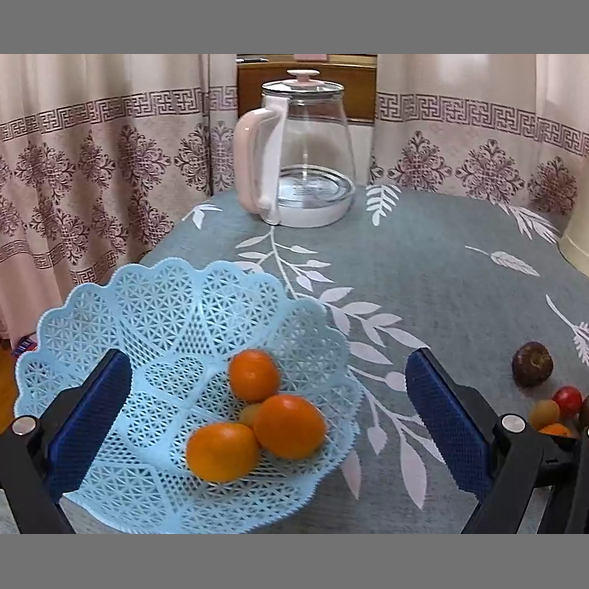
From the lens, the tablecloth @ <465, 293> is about 13.8 inches away.
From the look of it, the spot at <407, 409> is 9.5 inches from the camera.
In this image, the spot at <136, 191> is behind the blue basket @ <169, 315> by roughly 16.1 inches.
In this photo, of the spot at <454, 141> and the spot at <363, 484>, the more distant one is the spot at <454, 141>.
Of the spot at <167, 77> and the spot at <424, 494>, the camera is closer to the spot at <424, 494>.
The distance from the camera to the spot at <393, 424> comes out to 9.1 inches.
